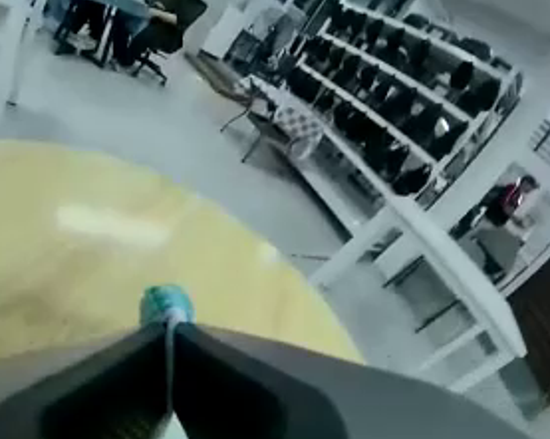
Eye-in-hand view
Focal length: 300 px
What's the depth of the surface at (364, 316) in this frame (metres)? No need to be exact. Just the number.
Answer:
2.23
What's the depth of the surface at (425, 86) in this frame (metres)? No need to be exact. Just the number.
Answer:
2.57
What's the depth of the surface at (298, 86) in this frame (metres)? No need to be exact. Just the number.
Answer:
3.40
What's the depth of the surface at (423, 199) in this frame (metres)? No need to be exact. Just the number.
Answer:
2.78
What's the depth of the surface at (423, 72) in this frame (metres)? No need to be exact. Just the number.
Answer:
2.57
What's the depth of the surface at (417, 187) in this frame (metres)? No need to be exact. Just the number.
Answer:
2.47
